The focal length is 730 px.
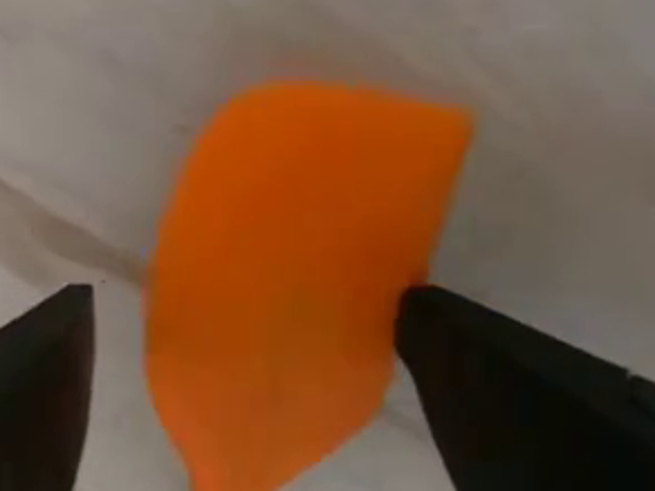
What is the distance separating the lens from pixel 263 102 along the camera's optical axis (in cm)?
10.7

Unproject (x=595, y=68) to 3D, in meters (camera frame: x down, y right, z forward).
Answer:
(-0.026, 0.037, 0.111)

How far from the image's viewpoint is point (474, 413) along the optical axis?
0.306ft

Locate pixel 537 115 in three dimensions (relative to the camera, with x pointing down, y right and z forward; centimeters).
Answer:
(-1.9, 3.0, 11.3)

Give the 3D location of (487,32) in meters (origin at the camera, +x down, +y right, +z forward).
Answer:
(-0.031, 0.022, 0.108)

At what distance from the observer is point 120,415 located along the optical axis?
0.400 feet

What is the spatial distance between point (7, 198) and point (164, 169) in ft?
0.087

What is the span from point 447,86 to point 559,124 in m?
0.017

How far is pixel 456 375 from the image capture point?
0.098m

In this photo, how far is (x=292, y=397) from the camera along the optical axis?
0.119 meters

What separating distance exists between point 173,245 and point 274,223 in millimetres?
16

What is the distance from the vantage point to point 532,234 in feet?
0.387

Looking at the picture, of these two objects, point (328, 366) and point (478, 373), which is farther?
point (328, 366)

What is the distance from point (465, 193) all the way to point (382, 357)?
0.028 meters

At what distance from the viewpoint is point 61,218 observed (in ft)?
0.368

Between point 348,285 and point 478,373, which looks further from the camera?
point 348,285

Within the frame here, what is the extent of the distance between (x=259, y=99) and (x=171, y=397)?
0.049 meters

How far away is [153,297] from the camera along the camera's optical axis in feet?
0.374

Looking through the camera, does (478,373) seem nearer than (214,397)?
Yes

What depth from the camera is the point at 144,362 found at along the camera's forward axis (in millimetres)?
116

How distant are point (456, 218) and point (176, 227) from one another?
0.043 meters
